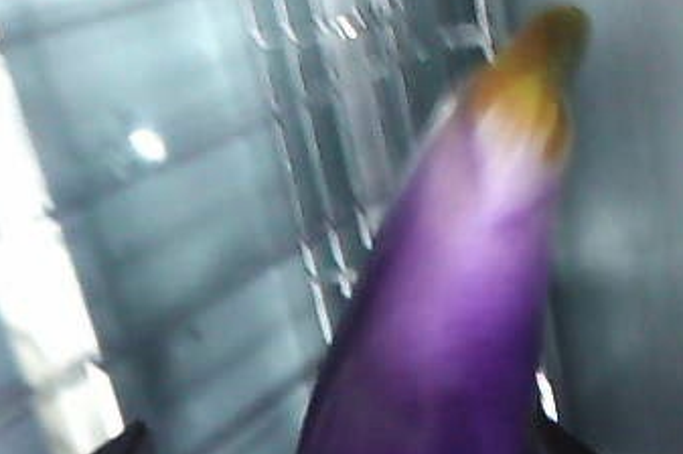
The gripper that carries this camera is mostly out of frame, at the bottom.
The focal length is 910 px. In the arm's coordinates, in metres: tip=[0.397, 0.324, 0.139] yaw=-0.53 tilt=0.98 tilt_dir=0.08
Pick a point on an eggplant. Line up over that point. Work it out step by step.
Eggplant: at (422, 416)
Where the gripper would land: (343, 449)
Offset right in the picture ~ -0.006 m (measured in the arm's xy plane; from this camera angle, the point appears right of the landing spot)
Offset up in the picture ~ 0.006 m
Picture right, in the arm's axes = (cos(yaw), sin(yaw)) = (cos(-0.53), sin(-0.53)) = (0.863, -0.506)
Picture up, in the arm's axes = (-sin(yaw), cos(yaw)) = (0.506, 0.863)
Move = offset right * picture right + offset up * picture up = -0.006 * (0.863, -0.506) + 0.006 * (0.506, 0.863) = (-0.002, 0.008) m
Target = tip + move = (0.397, 0.324) + (-0.002, 0.008) = (0.395, 0.332) m
Distance to move = sqrt((-0.002)**2 + 0.008**2) = 0.008 m
Lined up to begin with (within 0.02 m)? 0.008 < 0.02, so yes
